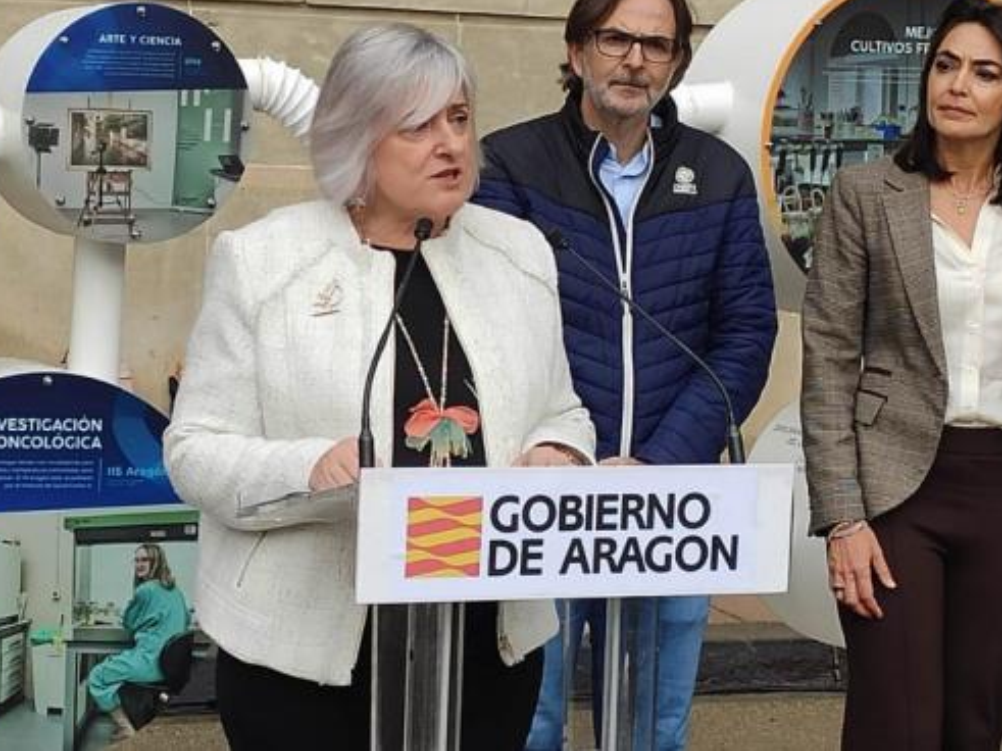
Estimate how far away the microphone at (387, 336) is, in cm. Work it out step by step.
Opposite edges: (418, 219), (360, 465)
Physical span across the line of sight ≈ 33.2 cm
Span in the image = √((418 − 360)² + (465 − 219)²) = 253 px
Focal length ≈ 2390 px
Depth = focal length × physical span ÷ span in the image = 2390 × 33.2 ÷ 253 = 313.6 cm
